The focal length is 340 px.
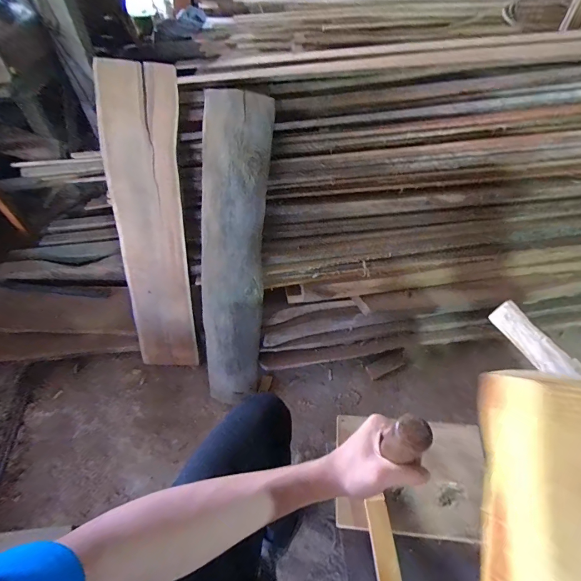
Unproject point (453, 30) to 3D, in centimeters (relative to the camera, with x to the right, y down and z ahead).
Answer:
(84.3, -134.5, 174.0)

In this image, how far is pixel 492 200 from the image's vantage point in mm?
1209

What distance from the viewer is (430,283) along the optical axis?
4.205 ft

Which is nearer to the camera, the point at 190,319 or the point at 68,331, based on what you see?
the point at 190,319

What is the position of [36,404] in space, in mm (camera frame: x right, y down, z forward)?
(-954, 427, 1267)

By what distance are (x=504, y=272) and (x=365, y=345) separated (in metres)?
0.594

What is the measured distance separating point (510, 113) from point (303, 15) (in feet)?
3.940

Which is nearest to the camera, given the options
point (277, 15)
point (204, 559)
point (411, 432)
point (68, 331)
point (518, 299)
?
point (411, 432)

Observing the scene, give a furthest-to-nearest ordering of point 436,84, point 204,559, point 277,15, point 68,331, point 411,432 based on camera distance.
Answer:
point 277,15, point 68,331, point 436,84, point 204,559, point 411,432

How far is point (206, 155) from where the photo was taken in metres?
1.047

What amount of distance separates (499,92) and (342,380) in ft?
3.731

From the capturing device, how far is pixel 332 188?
1211 millimetres

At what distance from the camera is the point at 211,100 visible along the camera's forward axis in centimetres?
102.1

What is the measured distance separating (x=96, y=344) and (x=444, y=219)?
1471 mm

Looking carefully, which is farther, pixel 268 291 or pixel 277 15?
pixel 277 15

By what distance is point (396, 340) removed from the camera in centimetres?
130.0

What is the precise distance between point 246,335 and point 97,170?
82.0cm

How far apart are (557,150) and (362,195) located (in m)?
0.680

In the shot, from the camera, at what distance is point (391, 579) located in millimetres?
399

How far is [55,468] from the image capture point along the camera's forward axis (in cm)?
115.2

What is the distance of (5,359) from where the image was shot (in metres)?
1.326

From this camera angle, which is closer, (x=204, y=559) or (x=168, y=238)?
(x=204, y=559)

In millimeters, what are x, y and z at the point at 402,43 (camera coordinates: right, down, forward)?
(586, -1288, 1753)
